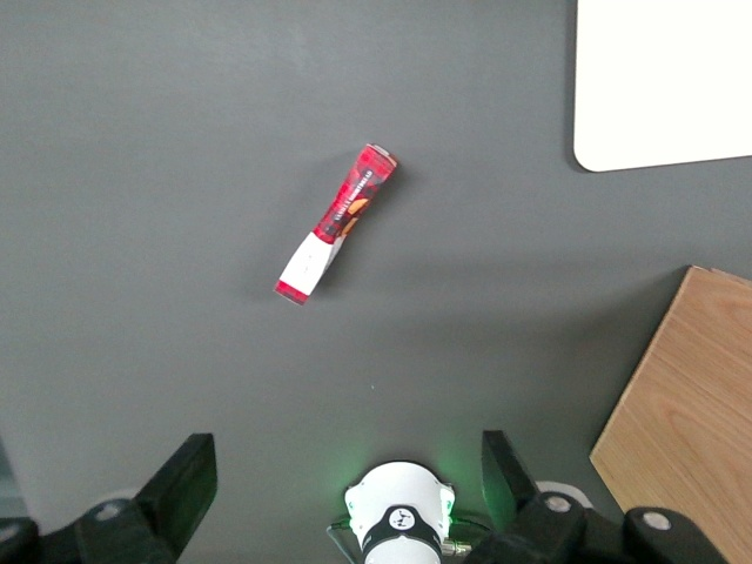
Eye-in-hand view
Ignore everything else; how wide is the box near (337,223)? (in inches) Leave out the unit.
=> 1.5
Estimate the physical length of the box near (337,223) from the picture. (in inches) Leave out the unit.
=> 9.1
